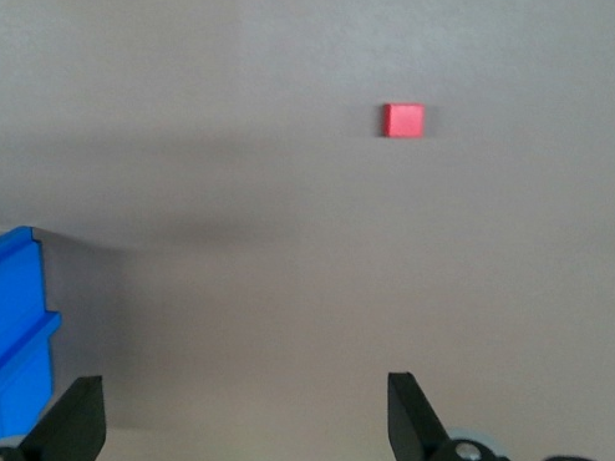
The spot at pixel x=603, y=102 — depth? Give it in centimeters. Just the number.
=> 54.5
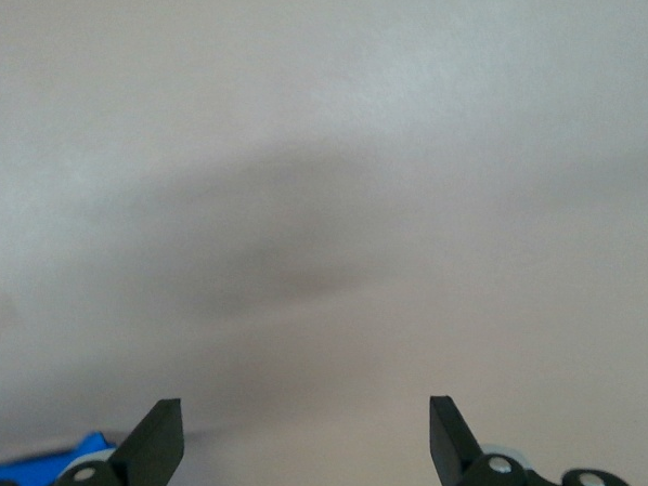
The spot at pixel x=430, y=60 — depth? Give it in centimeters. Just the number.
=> 36.2
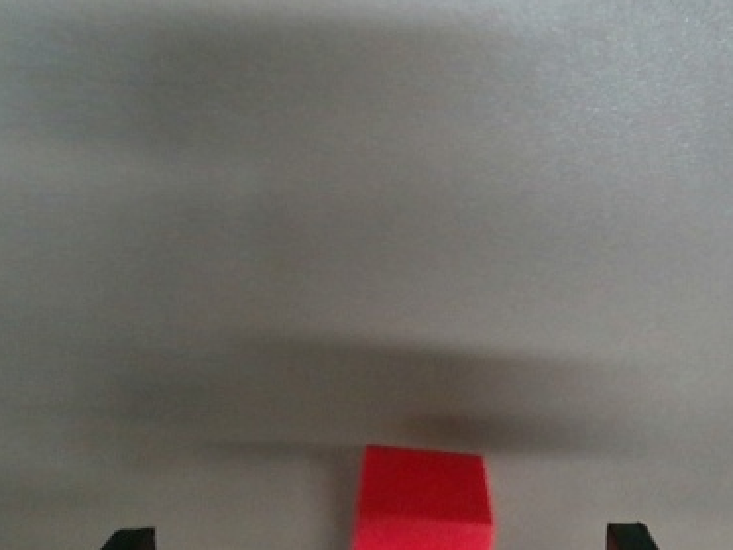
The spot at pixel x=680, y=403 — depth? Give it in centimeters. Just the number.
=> 21.5
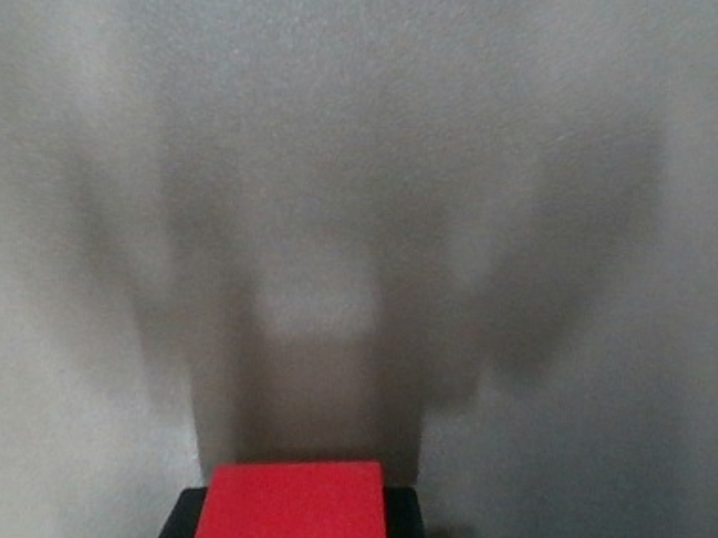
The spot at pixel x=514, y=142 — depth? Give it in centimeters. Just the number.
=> 15.1
